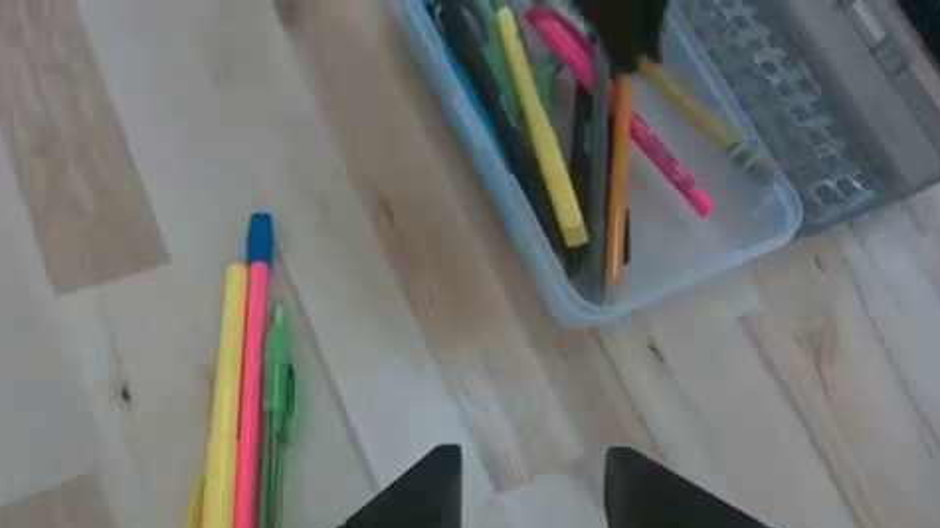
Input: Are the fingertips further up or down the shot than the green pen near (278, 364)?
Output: down
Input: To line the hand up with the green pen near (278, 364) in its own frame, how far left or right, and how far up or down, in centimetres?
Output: left 9.0 cm / down 3.8 cm
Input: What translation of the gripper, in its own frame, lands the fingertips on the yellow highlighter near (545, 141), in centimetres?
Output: right 2.3 cm / up 4.5 cm / forward 22.5 cm
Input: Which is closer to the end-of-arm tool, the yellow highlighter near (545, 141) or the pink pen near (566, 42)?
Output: the yellow highlighter
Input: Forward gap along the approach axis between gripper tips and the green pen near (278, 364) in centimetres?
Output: 14.7 cm
